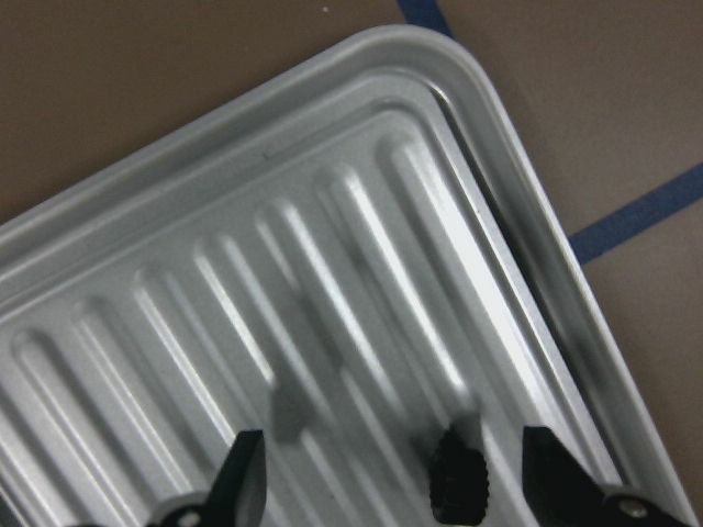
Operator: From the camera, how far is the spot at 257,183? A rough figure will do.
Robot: 149 millimeters.
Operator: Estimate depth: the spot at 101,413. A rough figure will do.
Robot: 154 millimeters.
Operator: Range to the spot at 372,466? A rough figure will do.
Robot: 163 millimeters.
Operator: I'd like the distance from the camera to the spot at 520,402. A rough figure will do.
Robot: 164 millimeters.
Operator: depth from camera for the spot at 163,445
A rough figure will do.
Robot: 157 millimeters.
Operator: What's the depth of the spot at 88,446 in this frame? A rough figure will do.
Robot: 155 millimeters.
